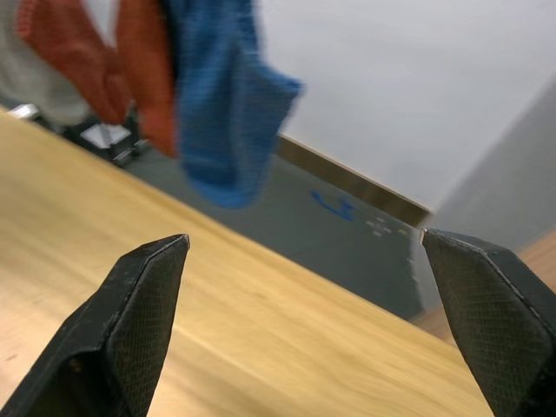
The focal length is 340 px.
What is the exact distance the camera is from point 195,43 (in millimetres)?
210

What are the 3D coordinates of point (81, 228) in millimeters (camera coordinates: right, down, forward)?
(-170, 21, 290)

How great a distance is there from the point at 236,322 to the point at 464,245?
0.210 meters

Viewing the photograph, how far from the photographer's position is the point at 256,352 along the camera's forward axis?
25.0cm

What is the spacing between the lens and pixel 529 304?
0.062m

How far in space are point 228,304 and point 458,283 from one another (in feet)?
0.692

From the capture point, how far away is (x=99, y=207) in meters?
0.307

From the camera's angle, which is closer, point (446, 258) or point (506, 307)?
point (506, 307)

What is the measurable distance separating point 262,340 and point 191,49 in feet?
0.688

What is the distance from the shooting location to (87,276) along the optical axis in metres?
0.265

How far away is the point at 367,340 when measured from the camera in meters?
0.267

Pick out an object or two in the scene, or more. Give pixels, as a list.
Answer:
- blue socks (221, 103)

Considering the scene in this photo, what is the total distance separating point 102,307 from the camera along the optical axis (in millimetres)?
64

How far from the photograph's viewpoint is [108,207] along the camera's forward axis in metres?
0.308

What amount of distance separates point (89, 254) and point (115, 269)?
0.236 meters

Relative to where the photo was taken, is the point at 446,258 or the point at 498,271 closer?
the point at 498,271

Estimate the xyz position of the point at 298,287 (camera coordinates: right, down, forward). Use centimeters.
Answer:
(1.7, 7.0, 28.5)

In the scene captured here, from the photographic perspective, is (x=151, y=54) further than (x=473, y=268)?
Yes
